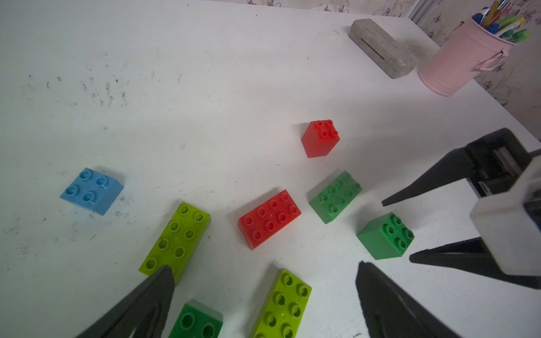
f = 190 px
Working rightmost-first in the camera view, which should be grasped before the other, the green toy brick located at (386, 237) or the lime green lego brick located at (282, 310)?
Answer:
The green toy brick
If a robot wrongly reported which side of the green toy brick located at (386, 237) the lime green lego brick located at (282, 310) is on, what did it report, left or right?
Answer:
Right
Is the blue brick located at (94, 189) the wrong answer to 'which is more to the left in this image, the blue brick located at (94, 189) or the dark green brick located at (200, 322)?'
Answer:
No
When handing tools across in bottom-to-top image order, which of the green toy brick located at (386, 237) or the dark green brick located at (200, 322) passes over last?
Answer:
The green toy brick
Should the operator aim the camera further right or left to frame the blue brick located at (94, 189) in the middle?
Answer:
Left
